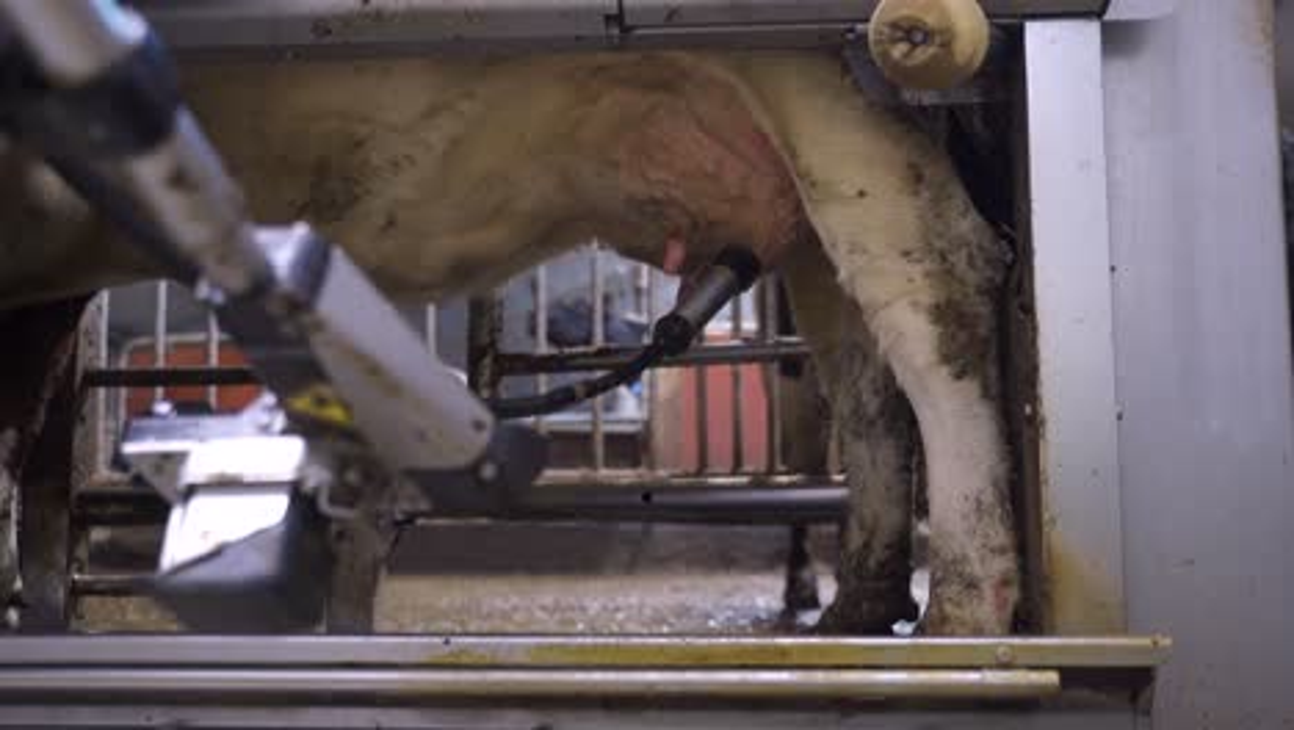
[request] Which one is closer up, the stainless steel panel at (1071, 330) or the metal gate bar at (551, 507)?
[reply] the stainless steel panel
[request] Range to the point at (269, 120)?
[reply] 3.26 m
[request] I'd like the distance from the camera to the point at (985, 435).
[reply] 3.01 m
[request] From this vantage point, how far off is the point at (1135, 269)?
[reply] 2.81 m
[request] What depth would a depth sensor at the camera report for the point at (1112, 579)?
[reply] 2.75 m
